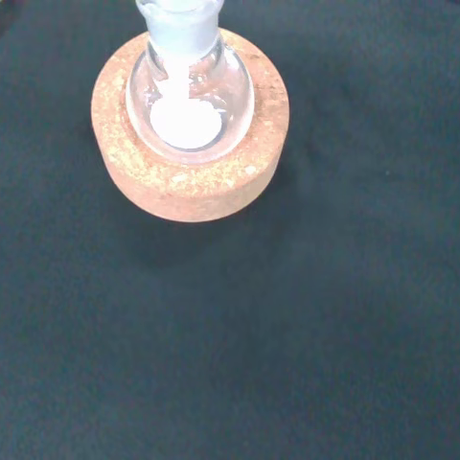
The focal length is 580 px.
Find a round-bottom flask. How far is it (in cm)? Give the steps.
Pixel: (190, 95)
Endpoints: (127, 81), (251, 81)
Size in the image = 251 - 127 = 124 px
Physical size ~ 4.8 cm
Distance = focal length * physical size / size in the image = 580 * 4.8 / 124 = 22.5 cm
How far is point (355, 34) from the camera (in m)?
0.286
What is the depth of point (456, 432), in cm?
22.5
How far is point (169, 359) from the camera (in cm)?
22.7
